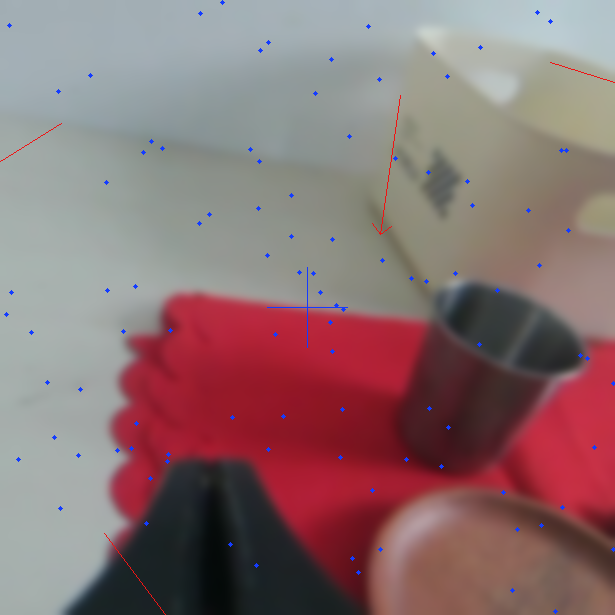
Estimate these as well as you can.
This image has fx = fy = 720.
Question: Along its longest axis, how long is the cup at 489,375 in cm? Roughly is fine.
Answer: 10 cm

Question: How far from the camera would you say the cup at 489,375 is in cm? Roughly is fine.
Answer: 33 cm

